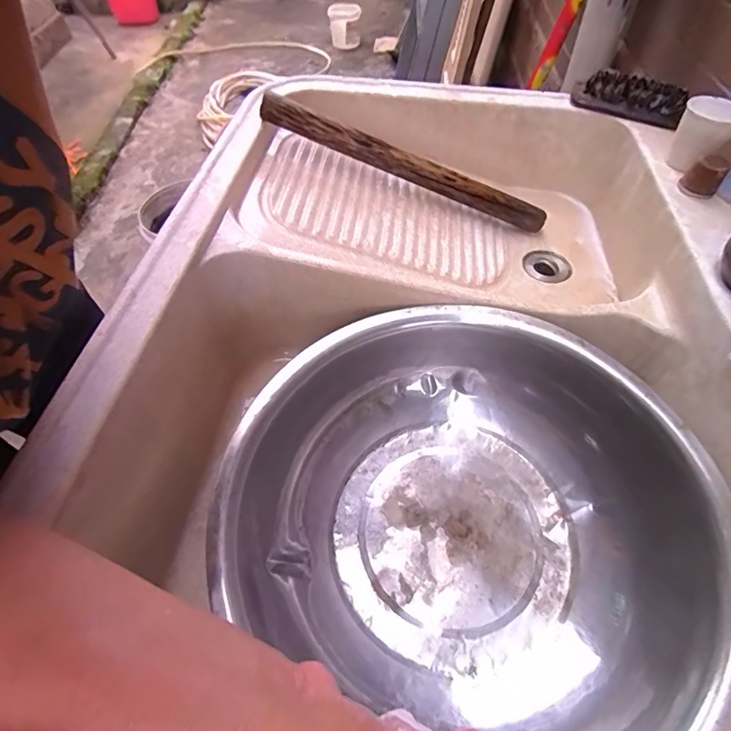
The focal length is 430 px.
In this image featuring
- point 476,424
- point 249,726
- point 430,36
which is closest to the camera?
point 249,726

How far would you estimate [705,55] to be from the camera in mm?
572

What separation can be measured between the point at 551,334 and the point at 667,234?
18.1cm

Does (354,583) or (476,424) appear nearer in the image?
(354,583)

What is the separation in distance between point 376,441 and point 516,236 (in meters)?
0.363

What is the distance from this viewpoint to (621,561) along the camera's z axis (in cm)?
39.5

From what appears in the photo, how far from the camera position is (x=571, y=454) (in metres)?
0.449

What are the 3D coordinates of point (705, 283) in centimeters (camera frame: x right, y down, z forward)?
(31.8, -7.7, 40.7)

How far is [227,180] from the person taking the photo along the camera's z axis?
0.480 meters

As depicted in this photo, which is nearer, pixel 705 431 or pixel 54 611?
pixel 54 611

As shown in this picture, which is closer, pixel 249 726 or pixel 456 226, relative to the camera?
pixel 249 726

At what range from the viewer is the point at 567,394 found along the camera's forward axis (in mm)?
458

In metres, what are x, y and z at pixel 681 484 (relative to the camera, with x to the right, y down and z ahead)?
(0.272, 0.102, 0.373)

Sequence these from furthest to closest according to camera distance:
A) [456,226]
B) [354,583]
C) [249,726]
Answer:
[456,226], [354,583], [249,726]

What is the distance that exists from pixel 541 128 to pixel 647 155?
0.154m

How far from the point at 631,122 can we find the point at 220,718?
74.7 cm

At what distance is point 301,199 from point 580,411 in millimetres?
404

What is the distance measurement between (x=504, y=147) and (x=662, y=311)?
35.1cm

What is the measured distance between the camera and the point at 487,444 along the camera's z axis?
50.2 cm

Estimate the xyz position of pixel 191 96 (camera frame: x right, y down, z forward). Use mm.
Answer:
(-924, -1434, 2313)

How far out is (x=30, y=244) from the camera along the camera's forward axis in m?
0.191

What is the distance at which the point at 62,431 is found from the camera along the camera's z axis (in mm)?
300

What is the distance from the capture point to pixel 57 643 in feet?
0.620
